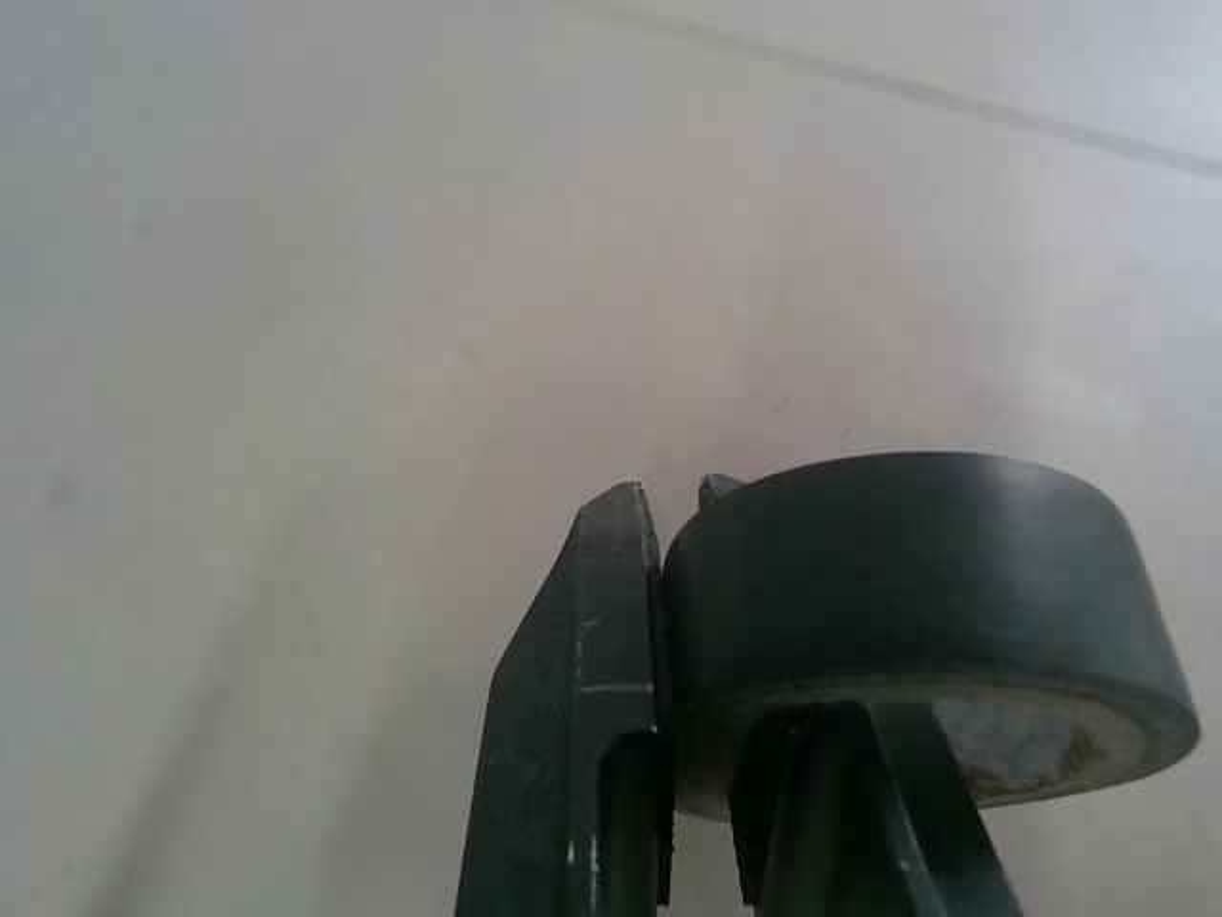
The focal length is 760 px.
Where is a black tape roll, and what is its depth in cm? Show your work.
Position in the image: (919, 545)
Opposite edges: (670, 647), (1160, 616)
Span in pixels = sqrt((1160 - 670)^2 + (647 - 616)^2) = 491 px
Real span: about 4.3 cm
Depth = focal length * real span / span in pixels = 760 * 4.3 / 491 = 6.7 cm
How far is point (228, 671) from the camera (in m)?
0.11
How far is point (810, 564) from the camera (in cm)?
6.2
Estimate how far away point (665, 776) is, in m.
0.06
